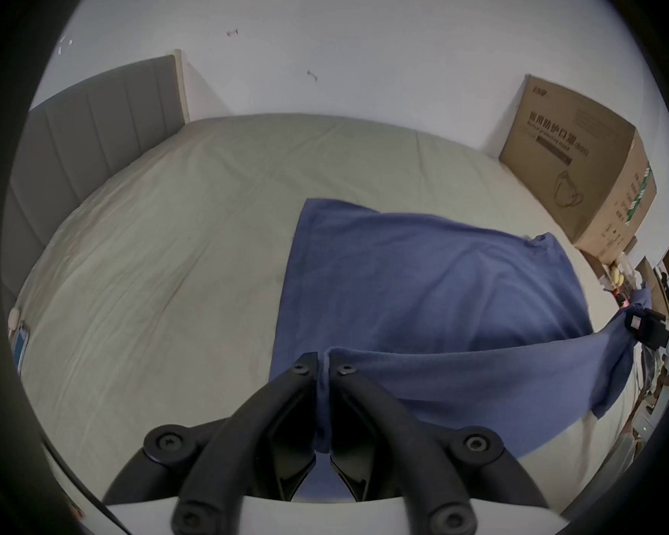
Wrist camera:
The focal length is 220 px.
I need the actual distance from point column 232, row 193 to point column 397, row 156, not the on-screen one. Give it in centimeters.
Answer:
around 40.4 cm
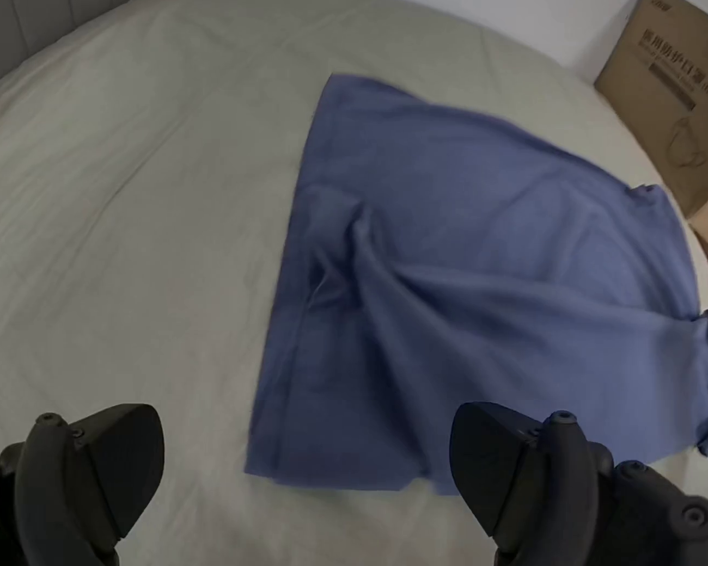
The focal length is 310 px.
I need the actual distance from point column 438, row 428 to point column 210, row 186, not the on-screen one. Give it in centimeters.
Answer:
around 20.5 cm
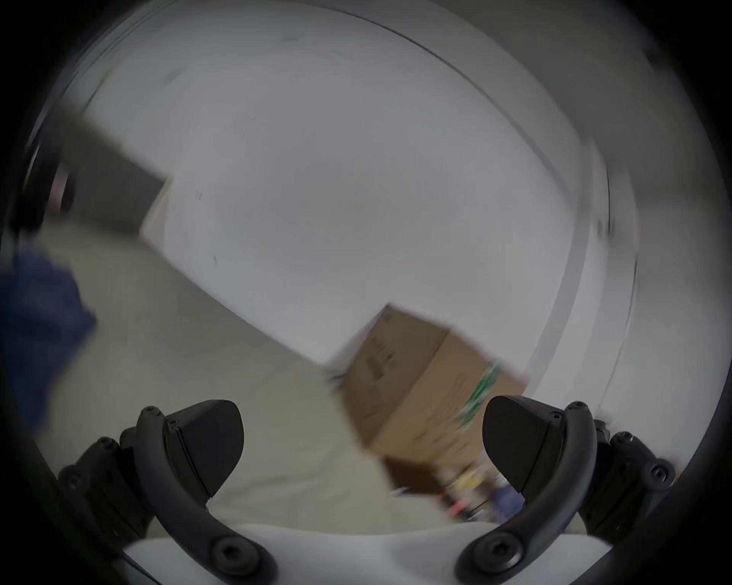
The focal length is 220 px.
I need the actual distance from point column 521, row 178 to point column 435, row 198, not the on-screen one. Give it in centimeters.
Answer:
around 96.1 cm
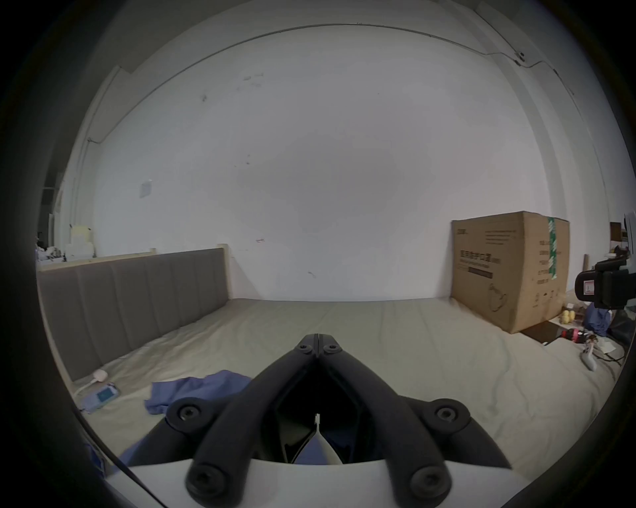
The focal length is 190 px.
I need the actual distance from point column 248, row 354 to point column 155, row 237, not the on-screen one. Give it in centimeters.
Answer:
around 158.3 cm
